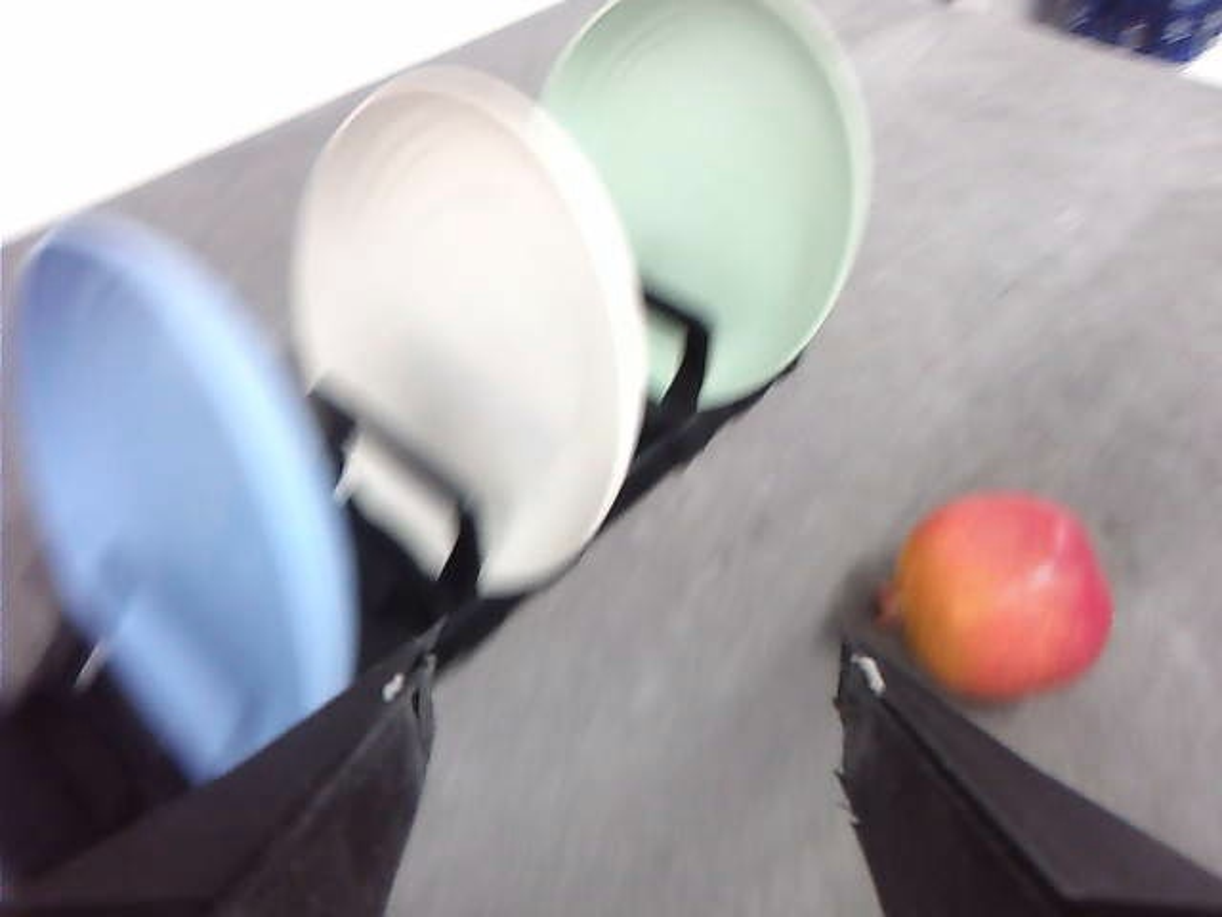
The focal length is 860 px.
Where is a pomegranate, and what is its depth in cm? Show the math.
Location: (999, 602)
Edges: (955, 500), (1030, 692)
Apparent size = √((1030 - 955)² + (692 - 500)²) = 206 px
Real size ≈ 7.8 cm
Distance from the camera = focal length · real size / apparent size = 860 · 7.8 / 206 = 32.6 cm
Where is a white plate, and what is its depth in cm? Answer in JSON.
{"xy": [468, 295], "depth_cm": 38.0}
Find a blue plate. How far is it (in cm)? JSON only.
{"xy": [193, 524], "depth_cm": 34.3}
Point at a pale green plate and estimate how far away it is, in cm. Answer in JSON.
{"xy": [715, 113], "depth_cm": 44.0}
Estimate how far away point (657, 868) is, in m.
0.321
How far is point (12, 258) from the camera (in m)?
0.578
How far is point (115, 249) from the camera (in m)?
0.261
